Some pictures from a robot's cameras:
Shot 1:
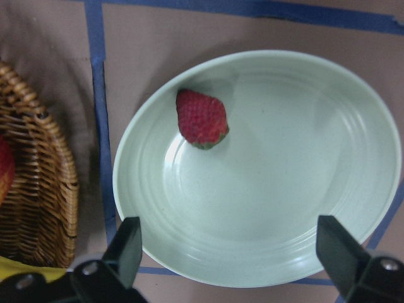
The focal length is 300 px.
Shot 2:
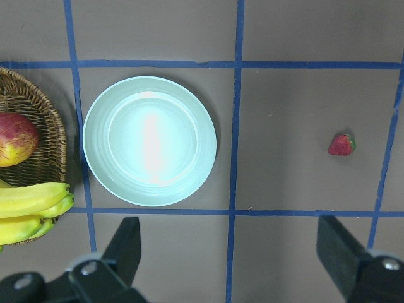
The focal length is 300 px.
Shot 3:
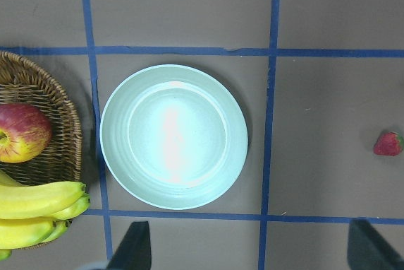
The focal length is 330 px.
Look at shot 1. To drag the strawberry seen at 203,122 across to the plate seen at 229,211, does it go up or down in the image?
down
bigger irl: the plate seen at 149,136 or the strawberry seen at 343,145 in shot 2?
the plate
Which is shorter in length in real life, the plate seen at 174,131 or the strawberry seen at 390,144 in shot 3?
the strawberry
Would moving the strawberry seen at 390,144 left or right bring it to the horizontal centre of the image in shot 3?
left
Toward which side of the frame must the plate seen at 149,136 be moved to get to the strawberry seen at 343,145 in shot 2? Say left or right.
right
